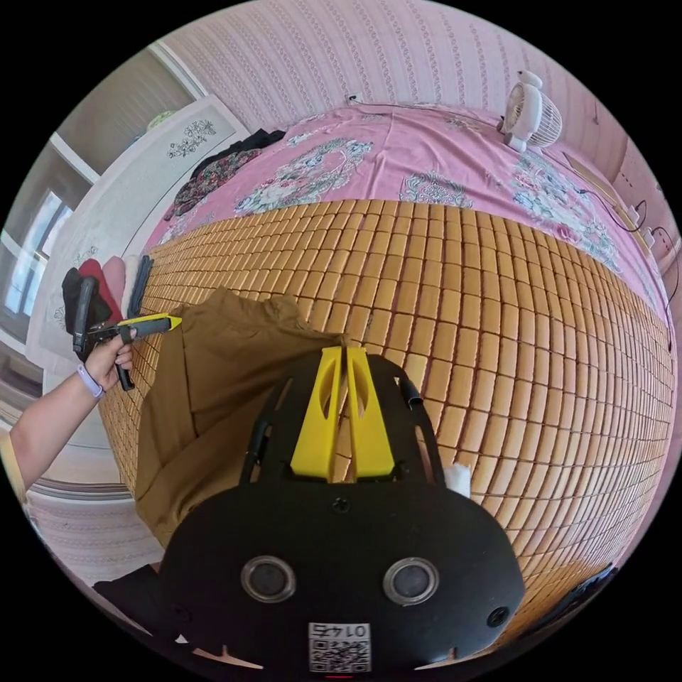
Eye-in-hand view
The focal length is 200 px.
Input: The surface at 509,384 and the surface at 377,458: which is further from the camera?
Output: The surface at 509,384.
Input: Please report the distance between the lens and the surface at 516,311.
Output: 185 millimeters.
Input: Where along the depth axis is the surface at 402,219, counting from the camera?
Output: 264 millimeters.
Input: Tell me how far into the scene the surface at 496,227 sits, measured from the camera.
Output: 220 millimeters.
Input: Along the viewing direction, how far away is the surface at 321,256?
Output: 281 millimeters.
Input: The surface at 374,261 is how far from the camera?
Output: 254 millimeters.
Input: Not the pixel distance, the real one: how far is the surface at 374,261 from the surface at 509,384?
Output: 224 millimeters.
